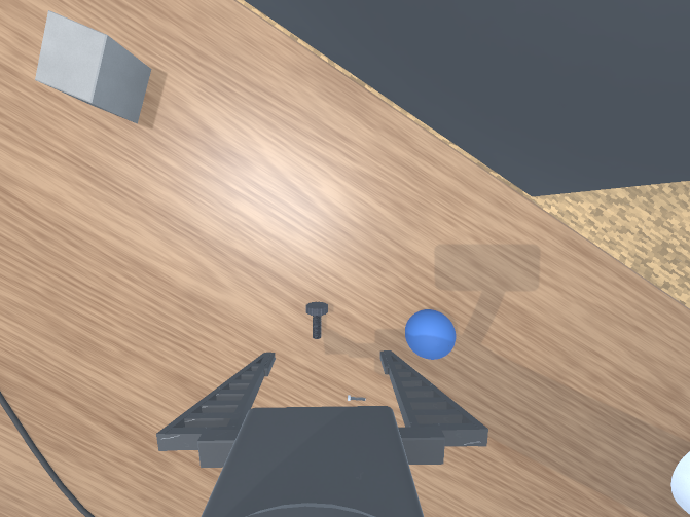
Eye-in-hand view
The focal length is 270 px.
The scene depth at the ball at x=430, y=334 is 205 mm.
Depth comparison of the point at x=620, y=147 and the block at x=92, y=68: the farther is the point at x=620, y=147.
For the bolt at x=317, y=314 versus the point at x=574, y=465, closer to the camera is the bolt at x=317, y=314.
The camera is separated from the point at x=485, y=481 by 269 mm.
The distance from the block at x=92, y=68 to the ball at x=430, y=334 is 294 mm.
Out of the point at x=130, y=189 and the point at x=688, y=186, closest to the camera is the point at x=130, y=189.
